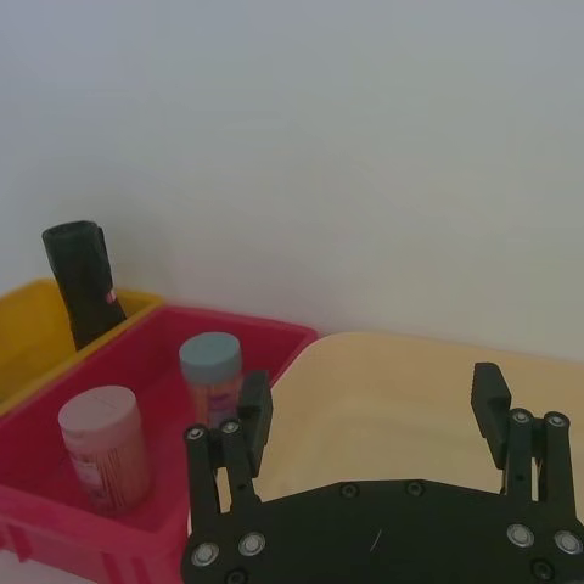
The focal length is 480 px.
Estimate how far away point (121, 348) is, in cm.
44.1
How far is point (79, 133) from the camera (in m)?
0.471
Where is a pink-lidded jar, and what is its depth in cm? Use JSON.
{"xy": [100, 422], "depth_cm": 31.7}
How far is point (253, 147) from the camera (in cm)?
41.3
